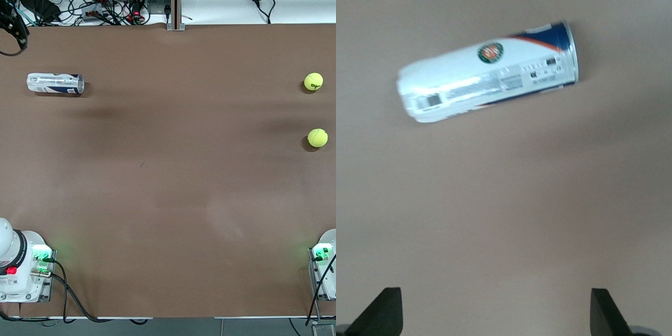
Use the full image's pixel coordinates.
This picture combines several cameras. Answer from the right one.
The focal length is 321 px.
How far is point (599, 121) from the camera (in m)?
0.454
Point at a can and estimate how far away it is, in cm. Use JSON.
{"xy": [489, 70], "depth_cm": 35.9}
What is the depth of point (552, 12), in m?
0.407
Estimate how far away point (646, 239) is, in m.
0.520
